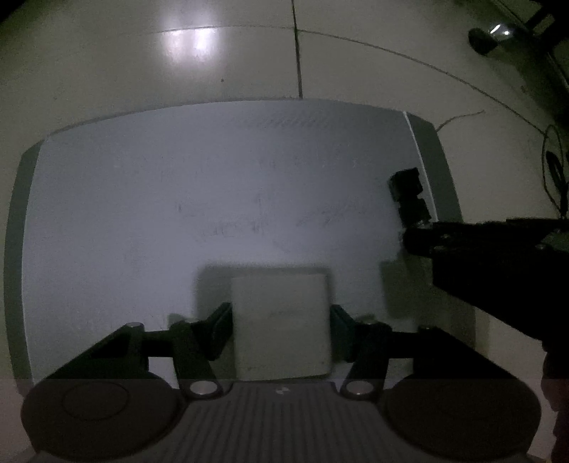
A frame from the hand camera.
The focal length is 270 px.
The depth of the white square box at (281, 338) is 14.6 centimeters.
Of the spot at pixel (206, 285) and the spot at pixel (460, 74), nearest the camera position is the spot at pixel (206, 285).
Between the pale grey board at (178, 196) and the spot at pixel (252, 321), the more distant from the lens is the pale grey board at (178, 196).
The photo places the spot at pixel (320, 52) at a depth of 23.3 centimeters.
